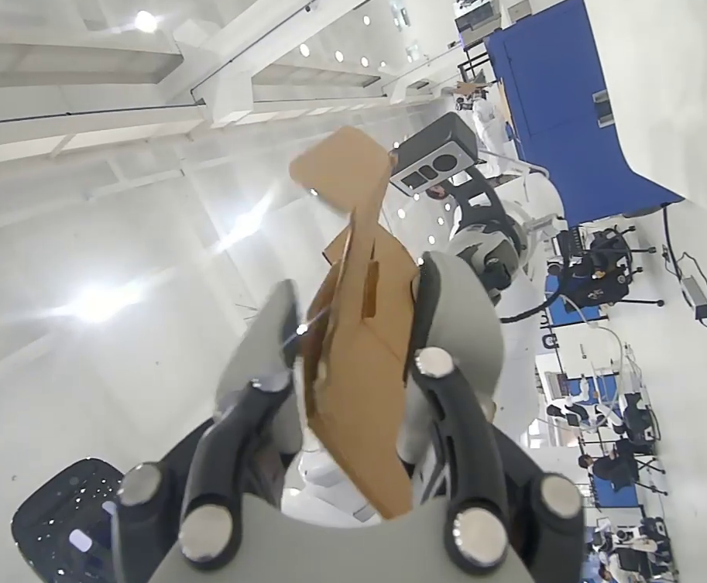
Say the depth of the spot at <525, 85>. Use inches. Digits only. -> 44.1
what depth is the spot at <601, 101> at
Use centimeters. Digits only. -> 106.0
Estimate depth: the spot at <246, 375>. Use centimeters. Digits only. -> 9.5
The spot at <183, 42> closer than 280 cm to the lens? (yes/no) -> no
